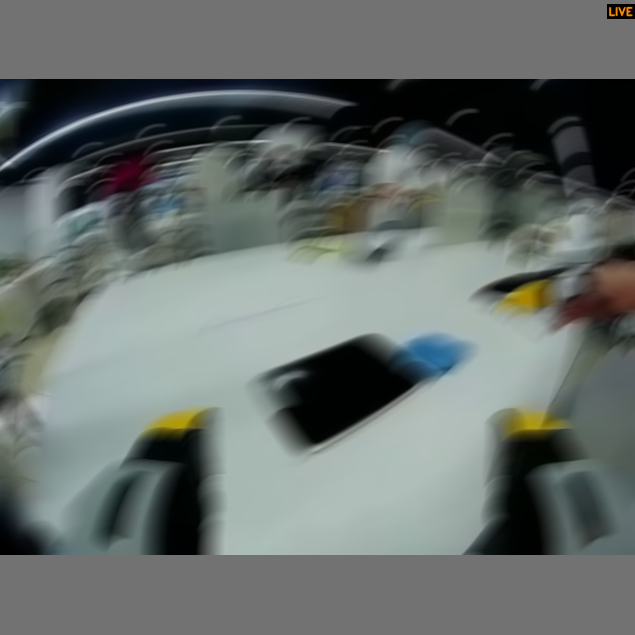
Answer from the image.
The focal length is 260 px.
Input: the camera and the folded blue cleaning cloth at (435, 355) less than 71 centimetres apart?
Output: Yep.
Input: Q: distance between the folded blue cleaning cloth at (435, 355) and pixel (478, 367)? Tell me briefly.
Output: About 9.4 centimetres apart.
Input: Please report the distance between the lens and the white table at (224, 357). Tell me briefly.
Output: Maybe 44.7 centimetres.
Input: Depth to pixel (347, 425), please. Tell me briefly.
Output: It's about 31.3 centimetres away.
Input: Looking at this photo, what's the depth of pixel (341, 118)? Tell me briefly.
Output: Roughly 436.4 centimetres from the viewpoint.
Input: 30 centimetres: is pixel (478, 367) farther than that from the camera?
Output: Yep.
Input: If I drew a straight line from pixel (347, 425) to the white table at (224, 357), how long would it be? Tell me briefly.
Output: I'd say 25.7 centimetres.
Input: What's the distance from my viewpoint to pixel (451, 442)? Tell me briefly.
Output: The camera is 27.4 centimetres from pixel (451, 442).
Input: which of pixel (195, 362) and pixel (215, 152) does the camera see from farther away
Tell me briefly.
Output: Probably pixel (215, 152).
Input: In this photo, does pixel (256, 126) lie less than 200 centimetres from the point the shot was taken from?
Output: Nope.
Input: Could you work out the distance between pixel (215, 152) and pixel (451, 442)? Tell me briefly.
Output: I'd say 250.9 centimetres.
